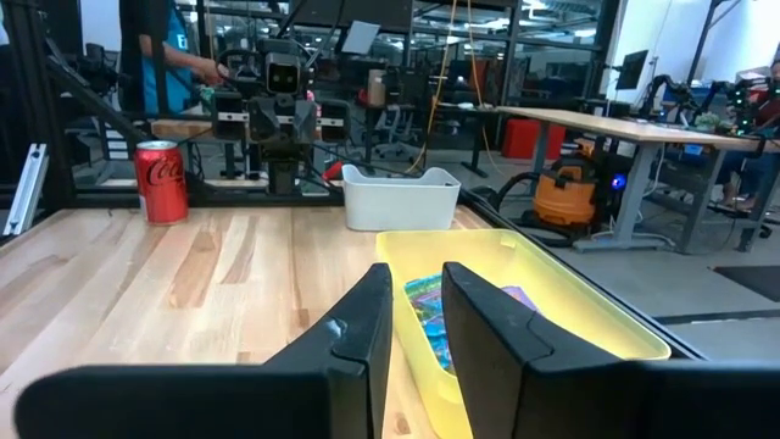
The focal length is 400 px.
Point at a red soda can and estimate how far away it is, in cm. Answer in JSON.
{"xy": [159, 154], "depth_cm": 57.4}
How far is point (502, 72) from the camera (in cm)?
499.4
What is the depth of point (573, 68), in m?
5.31
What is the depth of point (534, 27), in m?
5.18
